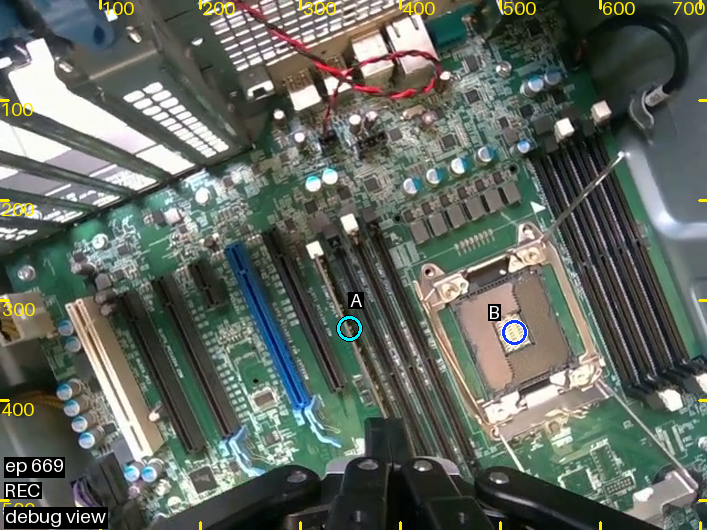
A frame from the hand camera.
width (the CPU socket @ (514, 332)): 7.8 centimetres
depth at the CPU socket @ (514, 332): 23.2 centimetres
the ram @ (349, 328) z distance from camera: 22.9 centimetres
